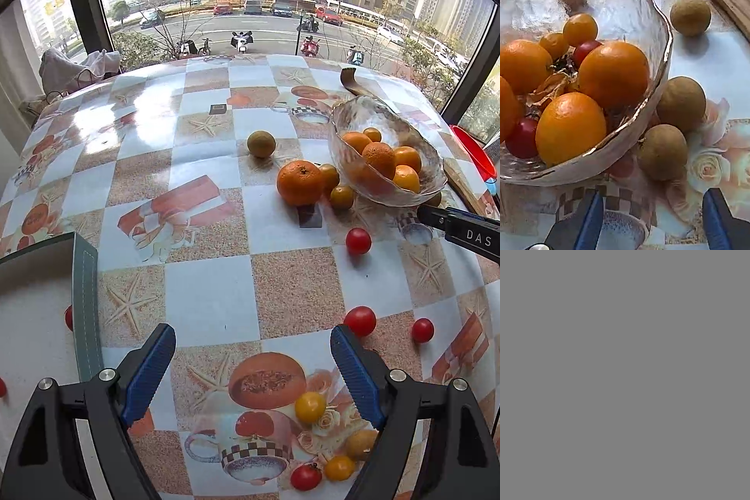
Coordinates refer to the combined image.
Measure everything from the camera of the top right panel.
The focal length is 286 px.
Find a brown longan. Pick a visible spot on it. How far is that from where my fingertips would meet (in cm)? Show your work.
Where the fingertips would meet: pixel (653, 203), depth: about 12.9 cm
Brown longan: pixel (662, 153), depth: about 12.4 cm
Ahead = object depth - fingertip depth = 12.4 - 12.9 = -0.5 cm
Right of the fingertips: about 0.4 cm
Down from the fingertips: about -2.4 cm
Total distance = sqrt(ahead^2 + right^2 + down^2) = sqrt((-0.5)^2 + 0.4^2 + (-2.4)^2) = 2.5 cm
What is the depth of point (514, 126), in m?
0.129
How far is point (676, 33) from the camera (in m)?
0.178
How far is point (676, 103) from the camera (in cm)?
13.4
